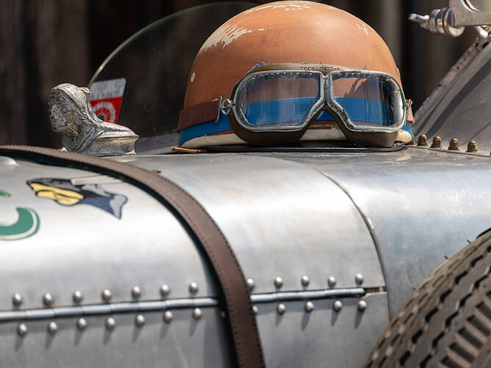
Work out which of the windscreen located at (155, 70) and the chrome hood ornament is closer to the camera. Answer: The chrome hood ornament.
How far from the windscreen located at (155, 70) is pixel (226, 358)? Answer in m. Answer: About 0.67m.
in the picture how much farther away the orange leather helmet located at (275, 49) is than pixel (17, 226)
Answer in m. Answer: About 0.35m.
